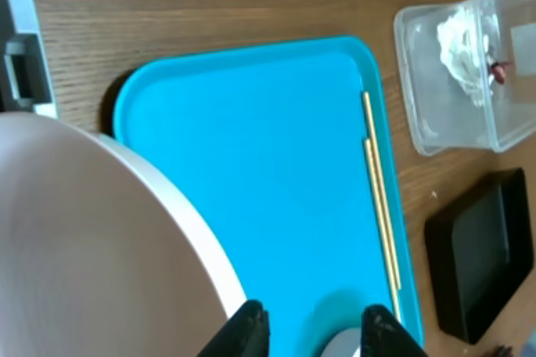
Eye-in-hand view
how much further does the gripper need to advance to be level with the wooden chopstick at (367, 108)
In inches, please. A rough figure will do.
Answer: 16 in.
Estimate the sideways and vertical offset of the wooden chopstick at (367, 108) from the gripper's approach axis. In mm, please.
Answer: Go 58 mm to the right and 94 mm down.
